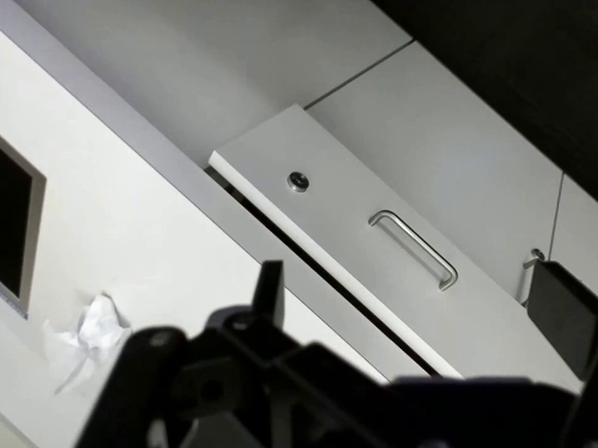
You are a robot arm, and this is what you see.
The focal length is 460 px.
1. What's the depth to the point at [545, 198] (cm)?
approximately 92.2 centimetres
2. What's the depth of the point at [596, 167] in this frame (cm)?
approximately 105.7 centimetres
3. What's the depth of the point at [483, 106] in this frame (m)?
approximately 1.058 metres
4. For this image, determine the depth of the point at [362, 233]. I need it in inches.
approximately 19.4 inches
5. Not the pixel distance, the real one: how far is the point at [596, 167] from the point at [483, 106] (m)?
approximately 0.309 metres
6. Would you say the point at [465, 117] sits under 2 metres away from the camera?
yes
